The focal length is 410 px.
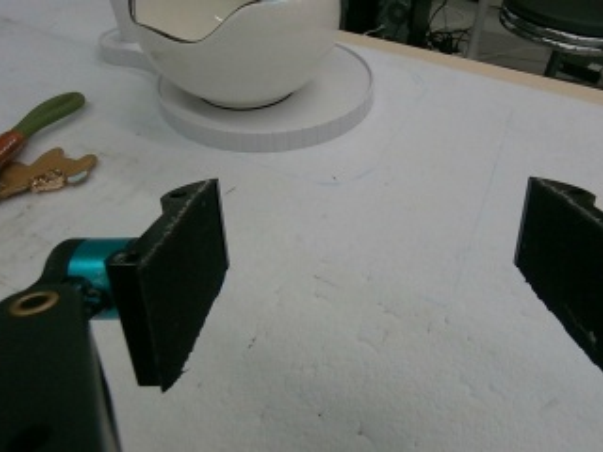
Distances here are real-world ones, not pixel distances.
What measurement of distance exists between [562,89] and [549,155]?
120 mm

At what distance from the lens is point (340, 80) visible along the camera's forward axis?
0.317 metres

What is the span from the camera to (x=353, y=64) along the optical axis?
1.105 feet

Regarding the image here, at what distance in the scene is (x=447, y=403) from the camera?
0.156 m

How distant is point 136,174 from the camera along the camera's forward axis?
0.862 ft

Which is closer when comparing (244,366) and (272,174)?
(244,366)

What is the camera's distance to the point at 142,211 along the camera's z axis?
239mm

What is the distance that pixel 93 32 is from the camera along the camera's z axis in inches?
16.65

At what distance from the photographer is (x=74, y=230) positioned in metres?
0.230

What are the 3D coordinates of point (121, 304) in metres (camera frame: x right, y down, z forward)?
(-0.032, 0.014, 0.076)

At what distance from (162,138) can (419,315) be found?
20.8cm

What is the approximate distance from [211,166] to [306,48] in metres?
0.094

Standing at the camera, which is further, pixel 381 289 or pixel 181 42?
pixel 181 42

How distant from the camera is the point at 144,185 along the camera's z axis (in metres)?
0.255

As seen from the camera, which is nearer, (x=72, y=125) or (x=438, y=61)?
(x=72, y=125)

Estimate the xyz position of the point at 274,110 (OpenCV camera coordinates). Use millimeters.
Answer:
(-18, -81, 287)

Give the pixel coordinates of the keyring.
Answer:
(16, 155)

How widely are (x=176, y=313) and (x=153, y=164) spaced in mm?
205
